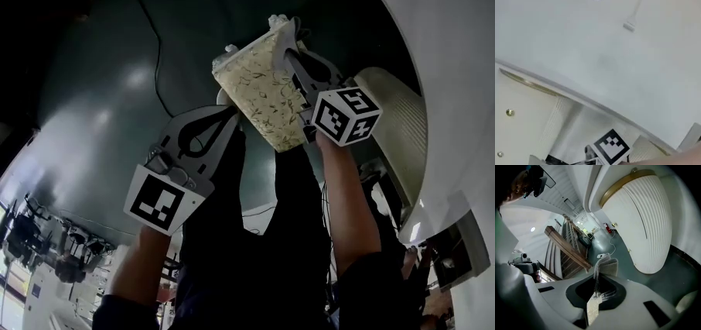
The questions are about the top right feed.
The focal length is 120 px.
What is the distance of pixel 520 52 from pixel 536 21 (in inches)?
10.65

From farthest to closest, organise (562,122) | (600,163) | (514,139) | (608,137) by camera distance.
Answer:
(562,122)
(514,139)
(608,137)
(600,163)

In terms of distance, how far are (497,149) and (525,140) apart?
15.6 cm

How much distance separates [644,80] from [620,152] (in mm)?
822

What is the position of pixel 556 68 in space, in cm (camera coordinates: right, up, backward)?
(-29.1, 11.1, -83.6)

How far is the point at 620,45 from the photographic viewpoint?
909mm

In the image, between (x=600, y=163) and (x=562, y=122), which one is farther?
(x=562, y=122)

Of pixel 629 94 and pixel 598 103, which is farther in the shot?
pixel 629 94

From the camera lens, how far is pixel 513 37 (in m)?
0.792

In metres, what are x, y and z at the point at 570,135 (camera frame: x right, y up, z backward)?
(-0.208, -0.419, -0.858)

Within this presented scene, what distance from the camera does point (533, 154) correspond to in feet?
1.255

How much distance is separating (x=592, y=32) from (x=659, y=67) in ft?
1.851

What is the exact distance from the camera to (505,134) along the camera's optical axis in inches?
12.65

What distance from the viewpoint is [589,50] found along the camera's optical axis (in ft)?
2.872

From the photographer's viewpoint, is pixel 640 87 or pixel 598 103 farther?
pixel 640 87

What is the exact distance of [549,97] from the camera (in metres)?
0.374

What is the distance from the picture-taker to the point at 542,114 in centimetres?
37.1

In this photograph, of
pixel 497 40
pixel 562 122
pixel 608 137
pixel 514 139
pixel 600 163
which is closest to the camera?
pixel 600 163

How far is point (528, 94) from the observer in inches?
13.36

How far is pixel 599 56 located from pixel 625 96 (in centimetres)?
34.4

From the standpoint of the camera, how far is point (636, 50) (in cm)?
92.9

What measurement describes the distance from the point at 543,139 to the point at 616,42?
807 mm

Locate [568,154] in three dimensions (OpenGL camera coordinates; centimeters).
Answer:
(-23.1, -61.4, -85.3)
